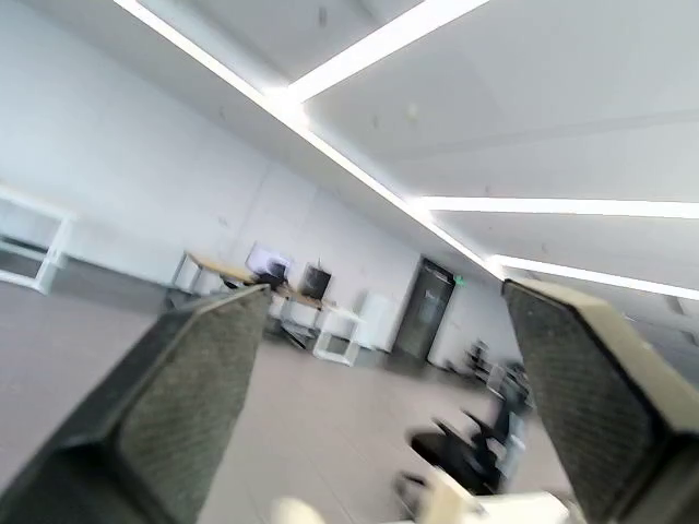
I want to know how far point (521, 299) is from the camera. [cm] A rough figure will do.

9 cm

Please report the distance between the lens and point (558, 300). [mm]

71 mm

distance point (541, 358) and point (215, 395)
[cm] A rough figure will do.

7 cm

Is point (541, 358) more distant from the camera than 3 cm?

Yes

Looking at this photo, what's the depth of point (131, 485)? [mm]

51 mm

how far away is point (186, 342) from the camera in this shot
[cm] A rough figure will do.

6 cm

